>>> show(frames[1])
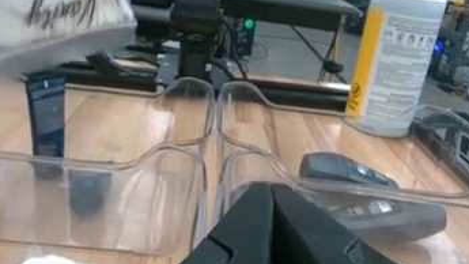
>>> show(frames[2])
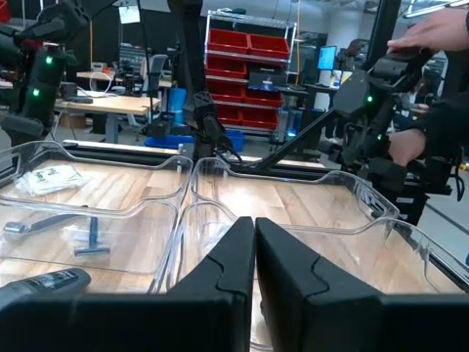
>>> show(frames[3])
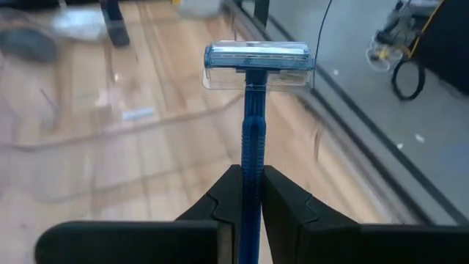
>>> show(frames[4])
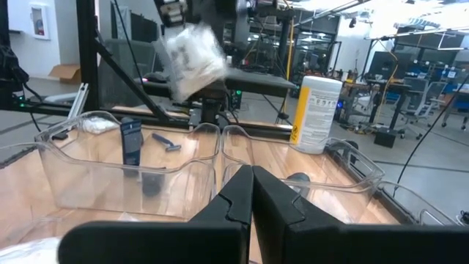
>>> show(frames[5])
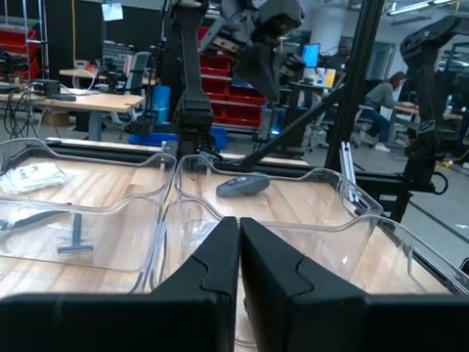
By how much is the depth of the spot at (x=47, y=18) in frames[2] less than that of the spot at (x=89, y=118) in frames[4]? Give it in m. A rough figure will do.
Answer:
0.16 m
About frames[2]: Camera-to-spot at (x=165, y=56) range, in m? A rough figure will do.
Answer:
3.28 m
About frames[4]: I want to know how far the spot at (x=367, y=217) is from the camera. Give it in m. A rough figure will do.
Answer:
0.42 m
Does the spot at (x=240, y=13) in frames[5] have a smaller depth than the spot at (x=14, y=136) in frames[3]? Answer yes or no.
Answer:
no
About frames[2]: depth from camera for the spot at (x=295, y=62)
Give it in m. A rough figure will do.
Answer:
3.98 m
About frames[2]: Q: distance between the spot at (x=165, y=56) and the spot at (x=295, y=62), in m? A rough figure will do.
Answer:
1.65 m
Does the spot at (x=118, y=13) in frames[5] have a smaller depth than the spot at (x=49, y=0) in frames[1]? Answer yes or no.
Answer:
no
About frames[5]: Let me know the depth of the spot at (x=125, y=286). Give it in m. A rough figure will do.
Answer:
0.34 m
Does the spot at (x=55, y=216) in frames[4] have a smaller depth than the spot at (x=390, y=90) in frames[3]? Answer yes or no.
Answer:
yes
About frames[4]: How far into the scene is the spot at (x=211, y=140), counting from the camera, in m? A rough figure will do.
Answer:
0.70 m
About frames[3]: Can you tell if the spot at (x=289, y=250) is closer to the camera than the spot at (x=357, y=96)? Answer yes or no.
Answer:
yes
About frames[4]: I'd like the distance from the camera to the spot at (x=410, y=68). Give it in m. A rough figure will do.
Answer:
4.80 m
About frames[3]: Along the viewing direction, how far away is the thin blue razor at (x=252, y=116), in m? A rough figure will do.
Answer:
0.10 m
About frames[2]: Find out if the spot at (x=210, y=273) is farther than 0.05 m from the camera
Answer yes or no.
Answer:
yes
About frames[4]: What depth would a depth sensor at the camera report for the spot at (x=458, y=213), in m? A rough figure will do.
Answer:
2.33 m
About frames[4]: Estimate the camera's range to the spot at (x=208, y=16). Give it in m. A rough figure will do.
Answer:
0.32 m
